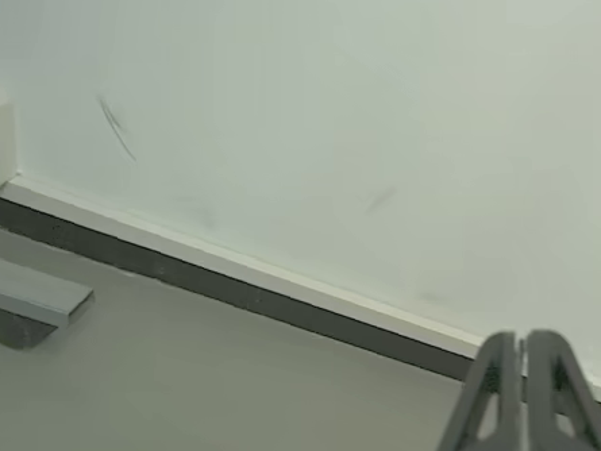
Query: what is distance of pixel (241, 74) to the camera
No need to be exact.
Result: Pixel (241, 74) sits about 0.66 m away.
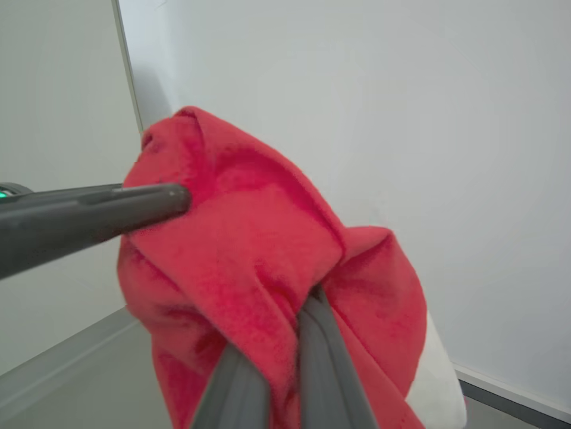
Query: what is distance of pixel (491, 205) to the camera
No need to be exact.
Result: Pixel (491, 205) sits about 0.46 m away.
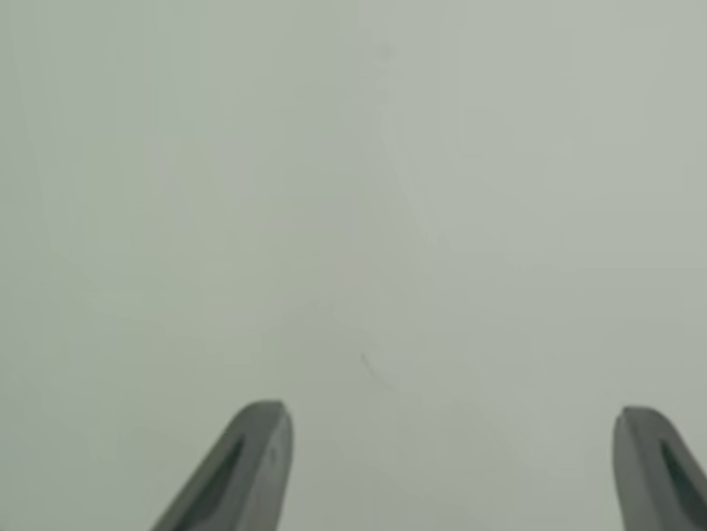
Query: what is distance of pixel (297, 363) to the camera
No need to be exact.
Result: Pixel (297, 363) sits about 0.69 m away.
